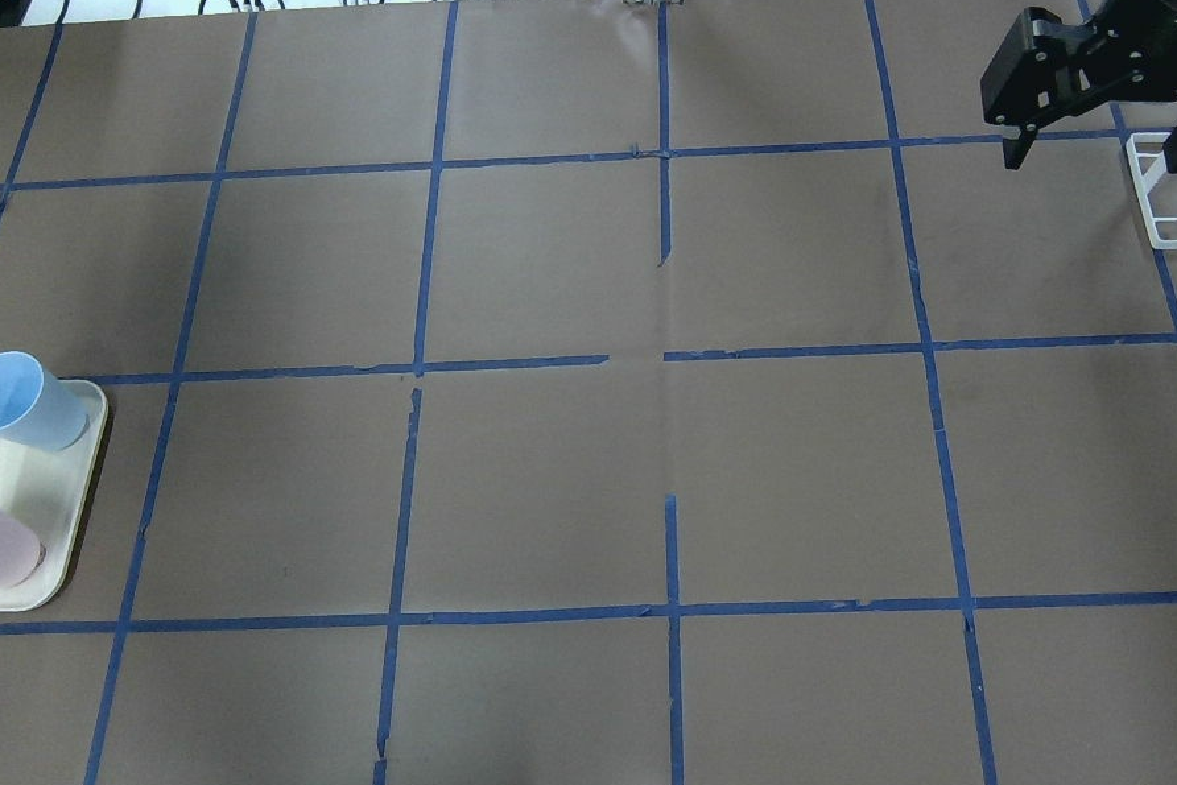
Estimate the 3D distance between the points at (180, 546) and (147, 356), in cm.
20.4
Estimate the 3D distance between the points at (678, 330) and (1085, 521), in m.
0.400
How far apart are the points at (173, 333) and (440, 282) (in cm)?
26.9
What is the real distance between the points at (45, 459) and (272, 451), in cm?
21.7
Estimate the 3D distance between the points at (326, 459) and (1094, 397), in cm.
71.2
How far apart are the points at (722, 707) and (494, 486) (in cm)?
27.7
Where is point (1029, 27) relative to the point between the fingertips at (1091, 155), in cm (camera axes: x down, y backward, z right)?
-4.2, 8.6, -7.2
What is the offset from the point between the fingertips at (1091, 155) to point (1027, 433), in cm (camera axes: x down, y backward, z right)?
18.2, -29.3, 8.3
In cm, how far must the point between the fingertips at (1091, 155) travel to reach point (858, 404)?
36.2
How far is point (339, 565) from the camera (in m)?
0.818
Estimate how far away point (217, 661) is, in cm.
79.0
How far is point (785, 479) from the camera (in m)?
0.829
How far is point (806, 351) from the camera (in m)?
0.875
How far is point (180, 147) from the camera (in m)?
1.029
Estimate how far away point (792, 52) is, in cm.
103.3
